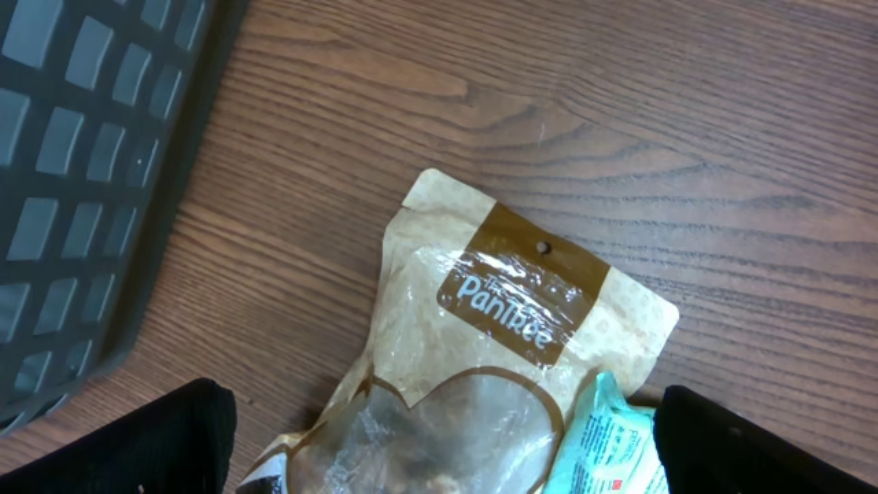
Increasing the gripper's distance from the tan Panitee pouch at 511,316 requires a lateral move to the left.
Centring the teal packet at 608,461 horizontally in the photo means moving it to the left.
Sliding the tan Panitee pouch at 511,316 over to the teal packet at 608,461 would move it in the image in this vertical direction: down.
